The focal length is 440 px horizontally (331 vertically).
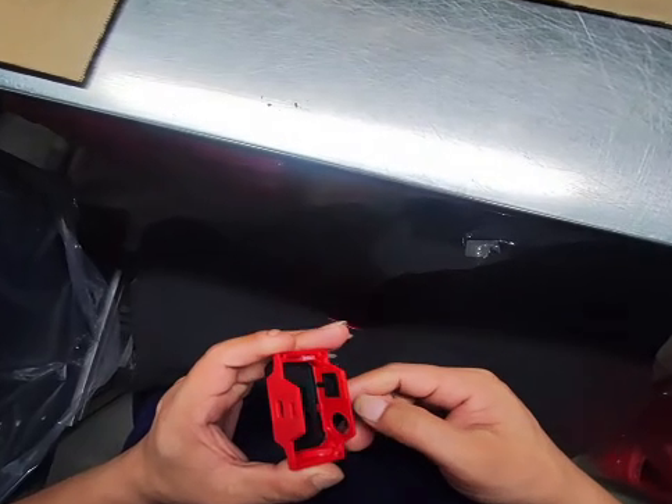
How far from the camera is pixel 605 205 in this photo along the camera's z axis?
0.241 m

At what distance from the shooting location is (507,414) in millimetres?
207

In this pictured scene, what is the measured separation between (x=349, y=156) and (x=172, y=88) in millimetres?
102

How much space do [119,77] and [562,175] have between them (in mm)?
230

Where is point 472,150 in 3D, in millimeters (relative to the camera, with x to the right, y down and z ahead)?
(63, -64, 237)

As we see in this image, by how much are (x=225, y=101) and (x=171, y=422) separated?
210 millimetres

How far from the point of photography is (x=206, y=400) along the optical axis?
18.3 cm

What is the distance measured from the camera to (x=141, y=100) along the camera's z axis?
0.736 feet

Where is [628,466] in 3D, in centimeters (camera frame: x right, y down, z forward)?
(56.7, 56.7, 91.7)

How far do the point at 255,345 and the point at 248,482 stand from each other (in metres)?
0.078

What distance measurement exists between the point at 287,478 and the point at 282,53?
264mm

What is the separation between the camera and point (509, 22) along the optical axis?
0.244 m

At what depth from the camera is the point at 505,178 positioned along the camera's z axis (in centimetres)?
23.7

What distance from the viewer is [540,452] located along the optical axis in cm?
20.3

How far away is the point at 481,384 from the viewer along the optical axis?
0.717ft

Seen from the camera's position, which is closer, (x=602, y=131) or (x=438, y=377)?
(x=438, y=377)

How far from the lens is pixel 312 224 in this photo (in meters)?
0.780

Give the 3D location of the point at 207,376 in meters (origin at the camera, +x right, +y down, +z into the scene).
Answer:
(-0.058, 0.075, 0.184)

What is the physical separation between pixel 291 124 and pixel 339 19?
0.071m
